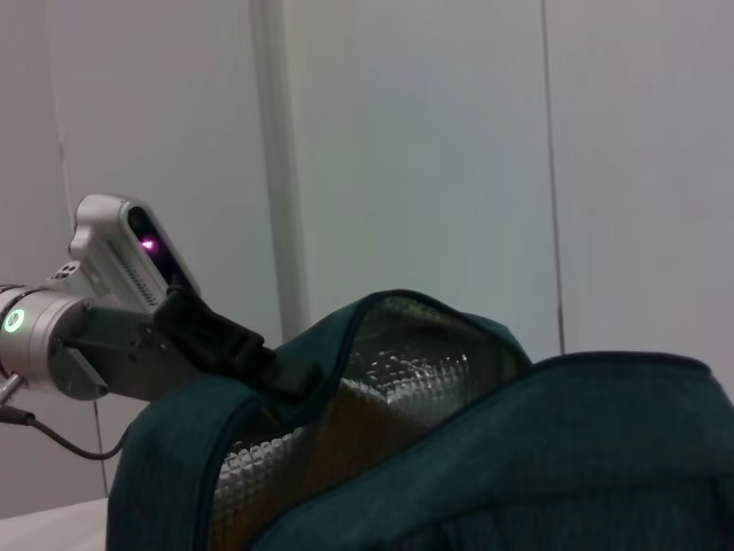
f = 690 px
Euclidean distance the surface at [298, 279] to the surface at [204, 113]	0.4 meters
d(the surface at [444, 126], the surface at [526, 279])	0.2 meters
the surface at [209, 272] range from camera	1.4 meters
estimated depth of the surface at [298, 279]	1.4 meters
distance from camera to the surface at [608, 229]	0.5 meters
lens-to-surface at [444, 126] distance	0.7 meters
the surface at [130, 191] observed depth	1.3 meters
